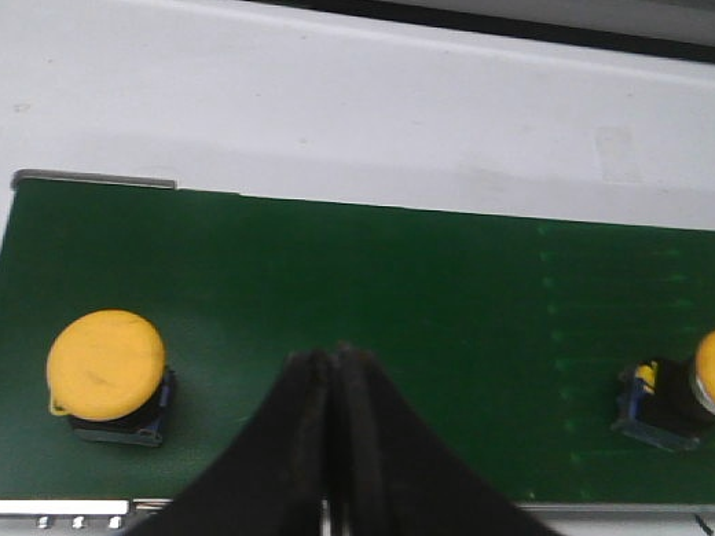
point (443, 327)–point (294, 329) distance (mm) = 74
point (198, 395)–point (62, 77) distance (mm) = 254
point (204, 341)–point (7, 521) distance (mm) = 134
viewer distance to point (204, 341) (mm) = 311
